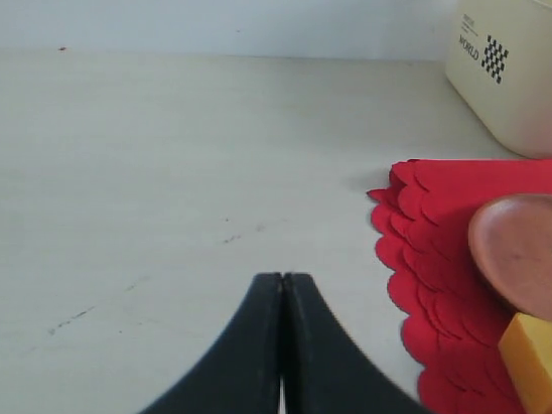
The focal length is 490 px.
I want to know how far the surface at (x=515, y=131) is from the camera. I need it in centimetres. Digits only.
47.2
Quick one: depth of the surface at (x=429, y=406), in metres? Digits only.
0.272
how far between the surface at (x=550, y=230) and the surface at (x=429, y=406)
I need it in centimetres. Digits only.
19.3
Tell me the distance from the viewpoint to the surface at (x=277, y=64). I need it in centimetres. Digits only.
65.0
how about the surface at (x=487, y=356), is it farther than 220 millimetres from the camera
Yes.
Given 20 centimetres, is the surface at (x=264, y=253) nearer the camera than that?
No.
